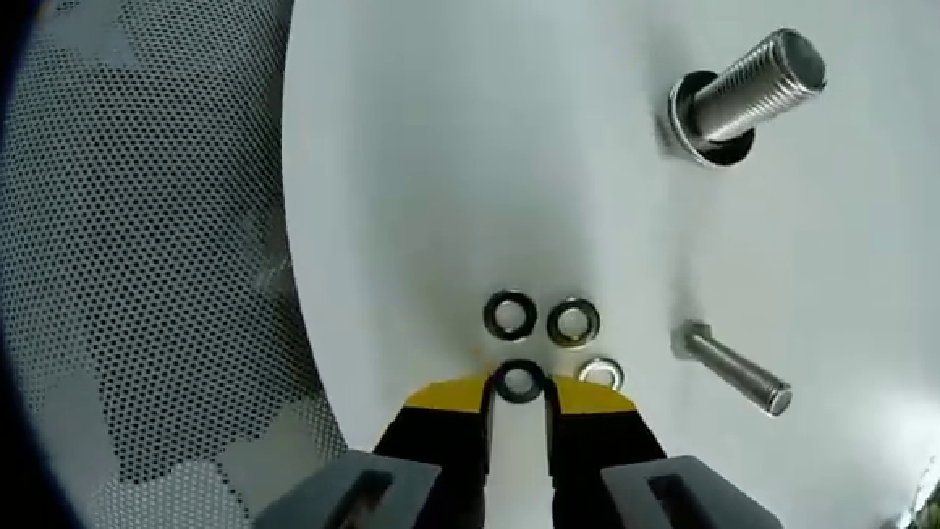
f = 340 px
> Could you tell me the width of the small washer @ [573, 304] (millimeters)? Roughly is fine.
Something like 19 millimeters.
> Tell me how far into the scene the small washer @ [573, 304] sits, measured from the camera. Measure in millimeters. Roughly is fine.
It's about 120 millimeters away.
